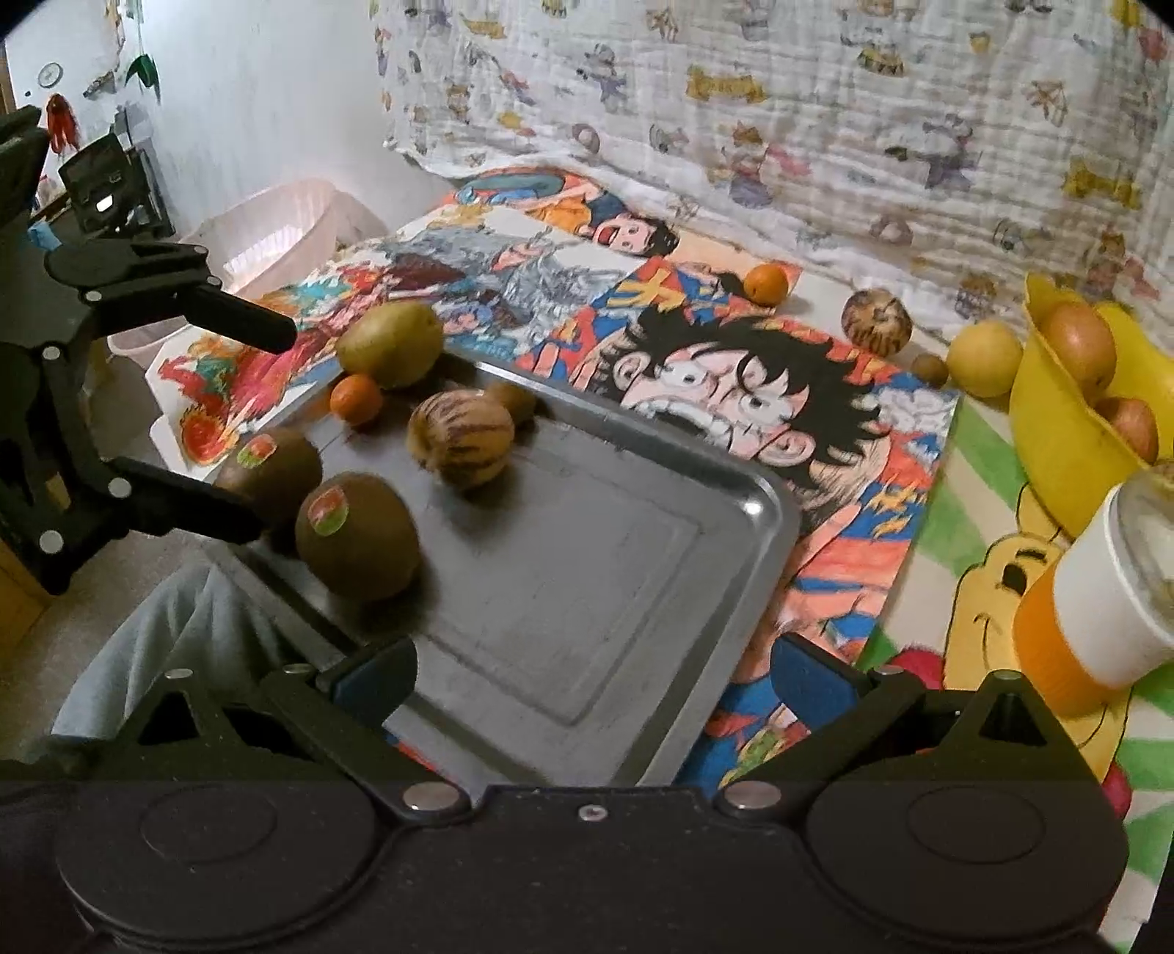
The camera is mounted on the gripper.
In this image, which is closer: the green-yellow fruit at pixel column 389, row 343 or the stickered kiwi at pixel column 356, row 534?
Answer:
The stickered kiwi.
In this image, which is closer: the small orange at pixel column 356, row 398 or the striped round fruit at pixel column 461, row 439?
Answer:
The striped round fruit.
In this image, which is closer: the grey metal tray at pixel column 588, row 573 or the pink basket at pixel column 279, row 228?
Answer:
The grey metal tray.
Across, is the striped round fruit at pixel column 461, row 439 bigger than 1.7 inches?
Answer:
Yes.
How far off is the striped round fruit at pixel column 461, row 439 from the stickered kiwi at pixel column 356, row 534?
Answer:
Approximately 6.7 centimetres.
